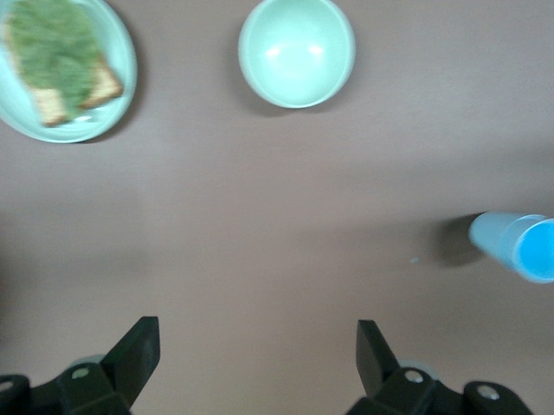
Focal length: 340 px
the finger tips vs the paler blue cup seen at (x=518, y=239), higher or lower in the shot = lower
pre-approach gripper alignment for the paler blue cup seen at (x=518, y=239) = right: 303 millimeters, then up: 5 millimeters
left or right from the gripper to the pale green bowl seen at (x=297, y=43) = right
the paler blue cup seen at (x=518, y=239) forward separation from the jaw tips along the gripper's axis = 247 millimeters
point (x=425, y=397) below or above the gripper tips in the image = below
